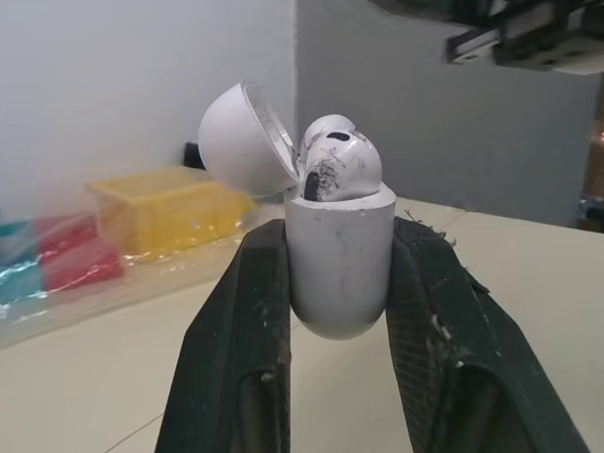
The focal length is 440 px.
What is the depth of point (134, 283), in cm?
43.4
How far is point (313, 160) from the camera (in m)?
0.080
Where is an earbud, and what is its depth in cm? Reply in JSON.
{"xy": [344, 170], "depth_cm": 7.8}
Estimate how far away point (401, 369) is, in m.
0.075
